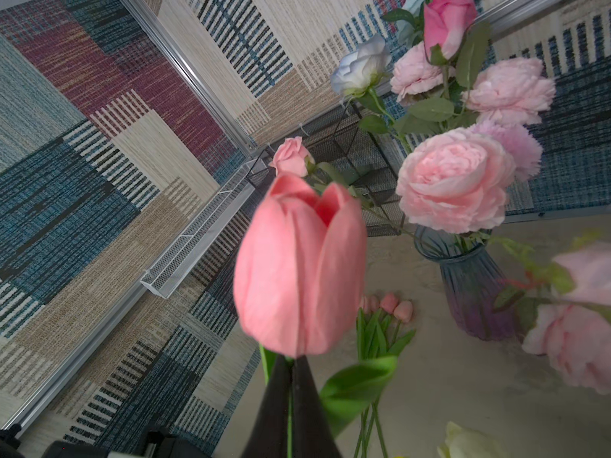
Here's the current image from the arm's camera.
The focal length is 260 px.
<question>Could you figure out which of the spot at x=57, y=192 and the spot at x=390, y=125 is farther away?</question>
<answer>The spot at x=57, y=192.</answer>
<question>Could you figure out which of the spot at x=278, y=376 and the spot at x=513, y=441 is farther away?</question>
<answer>The spot at x=513, y=441.</answer>
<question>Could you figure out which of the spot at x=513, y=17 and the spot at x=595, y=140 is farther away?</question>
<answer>The spot at x=595, y=140.</answer>
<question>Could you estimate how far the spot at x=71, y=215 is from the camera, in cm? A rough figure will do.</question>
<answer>53cm.</answer>
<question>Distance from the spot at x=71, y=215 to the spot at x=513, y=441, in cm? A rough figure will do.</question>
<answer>87cm.</answer>
